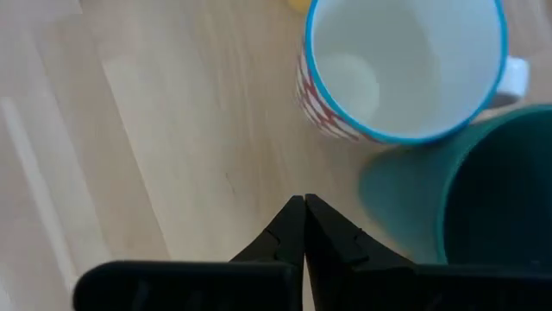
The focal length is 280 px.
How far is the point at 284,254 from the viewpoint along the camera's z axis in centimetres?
6.0

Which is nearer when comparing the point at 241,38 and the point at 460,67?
the point at 460,67

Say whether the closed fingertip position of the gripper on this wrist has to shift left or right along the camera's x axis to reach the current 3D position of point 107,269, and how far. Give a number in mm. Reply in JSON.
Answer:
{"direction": "left", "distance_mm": 31}

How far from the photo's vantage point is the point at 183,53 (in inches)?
9.94

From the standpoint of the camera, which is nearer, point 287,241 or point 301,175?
point 287,241

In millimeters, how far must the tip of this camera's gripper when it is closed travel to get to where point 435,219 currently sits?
47

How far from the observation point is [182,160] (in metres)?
0.25

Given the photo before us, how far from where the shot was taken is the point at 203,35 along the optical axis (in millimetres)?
252

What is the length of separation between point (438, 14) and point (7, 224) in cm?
35.3

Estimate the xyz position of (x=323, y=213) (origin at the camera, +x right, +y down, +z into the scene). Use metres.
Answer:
(0.014, 0.017, 0.084)

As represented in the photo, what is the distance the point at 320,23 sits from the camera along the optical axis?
115 millimetres

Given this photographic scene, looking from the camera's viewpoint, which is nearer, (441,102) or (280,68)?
(441,102)

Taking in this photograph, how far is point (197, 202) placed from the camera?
25.4cm

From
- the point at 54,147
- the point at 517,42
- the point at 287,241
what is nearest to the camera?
the point at 287,241

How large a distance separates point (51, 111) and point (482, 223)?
1.103 feet

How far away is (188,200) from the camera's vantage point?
25.3 centimetres

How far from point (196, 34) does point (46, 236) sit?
224 mm

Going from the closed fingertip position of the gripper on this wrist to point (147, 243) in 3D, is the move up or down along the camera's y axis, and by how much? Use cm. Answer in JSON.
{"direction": "down", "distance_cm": 5.8}

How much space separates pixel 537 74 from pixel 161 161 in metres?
0.38

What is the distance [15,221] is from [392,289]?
320 millimetres

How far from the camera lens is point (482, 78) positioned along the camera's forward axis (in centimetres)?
11.3

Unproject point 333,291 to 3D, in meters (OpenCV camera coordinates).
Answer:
(0.014, 0.033, 0.068)

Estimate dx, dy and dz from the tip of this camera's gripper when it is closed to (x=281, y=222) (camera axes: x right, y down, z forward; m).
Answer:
(-0.009, -0.001, -0.032)

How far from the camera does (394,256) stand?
0.200ft

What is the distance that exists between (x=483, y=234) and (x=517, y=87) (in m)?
0.08

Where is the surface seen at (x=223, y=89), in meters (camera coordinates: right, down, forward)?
(-0.050, -0.062, 0.254)

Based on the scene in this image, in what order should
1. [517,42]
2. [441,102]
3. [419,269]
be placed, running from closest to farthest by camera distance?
[419,269] < [441,102] < [517,42]
